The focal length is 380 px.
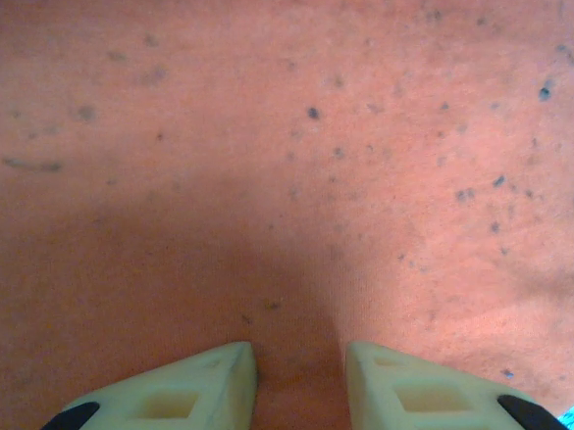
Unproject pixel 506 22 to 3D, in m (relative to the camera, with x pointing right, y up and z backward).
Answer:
(0.063, 0.055, -0.108)

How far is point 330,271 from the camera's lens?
0.10 metres

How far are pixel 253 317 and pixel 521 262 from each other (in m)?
0.08

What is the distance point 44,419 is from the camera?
79 millimetres

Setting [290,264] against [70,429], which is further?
[290,264]

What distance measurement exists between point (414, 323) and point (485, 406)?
42 mm

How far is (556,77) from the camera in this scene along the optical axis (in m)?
0.11

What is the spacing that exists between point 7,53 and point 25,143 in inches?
0.66

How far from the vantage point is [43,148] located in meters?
0.08

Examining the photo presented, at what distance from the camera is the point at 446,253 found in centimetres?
10.4

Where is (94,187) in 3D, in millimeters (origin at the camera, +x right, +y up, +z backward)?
(-40, 6, -80)

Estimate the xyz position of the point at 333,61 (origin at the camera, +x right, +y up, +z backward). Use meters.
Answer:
(0.012, 0.039, -0.096)

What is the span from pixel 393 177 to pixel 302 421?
67 millimetres

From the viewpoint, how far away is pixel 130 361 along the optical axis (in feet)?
0.28

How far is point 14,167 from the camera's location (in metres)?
0.07

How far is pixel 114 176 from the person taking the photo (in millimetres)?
81

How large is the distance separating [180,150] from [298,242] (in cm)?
3.6

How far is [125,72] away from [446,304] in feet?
0.32

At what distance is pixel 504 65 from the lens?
0.354 ft

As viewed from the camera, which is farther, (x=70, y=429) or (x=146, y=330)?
(x=146, y=330)
